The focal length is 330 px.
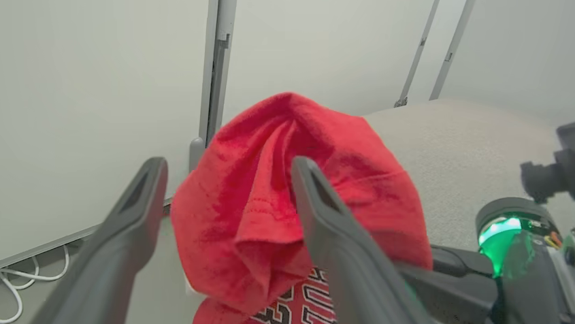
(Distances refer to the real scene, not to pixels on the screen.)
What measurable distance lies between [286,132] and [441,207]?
0.411 meters

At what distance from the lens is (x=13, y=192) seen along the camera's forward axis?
551 millimetres

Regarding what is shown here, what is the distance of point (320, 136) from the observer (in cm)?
15.6

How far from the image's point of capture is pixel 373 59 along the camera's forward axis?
4.193 ft

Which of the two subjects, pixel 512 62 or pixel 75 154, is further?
pixel 512 62

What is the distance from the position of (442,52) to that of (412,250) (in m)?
1.509

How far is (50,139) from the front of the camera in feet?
1.839

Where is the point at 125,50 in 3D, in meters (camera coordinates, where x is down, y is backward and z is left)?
(-0.216, -0.593, 0.310)

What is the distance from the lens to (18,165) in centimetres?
53.7

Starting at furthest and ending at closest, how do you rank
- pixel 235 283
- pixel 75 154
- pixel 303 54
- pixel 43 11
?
pixel 303 54 → pixel 75 154 → pixel 43 11 → pixel 235 283

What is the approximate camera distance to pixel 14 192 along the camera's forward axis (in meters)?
0.553

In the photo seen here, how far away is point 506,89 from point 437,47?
30.9 centimetres

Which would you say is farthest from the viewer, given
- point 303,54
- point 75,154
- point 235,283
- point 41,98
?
point 303,54

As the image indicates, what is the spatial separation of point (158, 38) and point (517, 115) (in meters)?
1.052

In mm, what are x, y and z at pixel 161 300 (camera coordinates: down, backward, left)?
(294, -687, 265)

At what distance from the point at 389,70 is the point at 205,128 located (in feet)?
2.922

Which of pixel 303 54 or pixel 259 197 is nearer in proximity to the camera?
pixel 259 197

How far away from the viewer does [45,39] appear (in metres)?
0.484

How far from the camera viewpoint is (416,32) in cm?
141.4

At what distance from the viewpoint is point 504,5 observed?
127.4cm

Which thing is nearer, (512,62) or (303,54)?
(303,54)

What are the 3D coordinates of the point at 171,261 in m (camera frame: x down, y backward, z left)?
(0.237, -0.773, 0.274)

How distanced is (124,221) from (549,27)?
5.038 ft
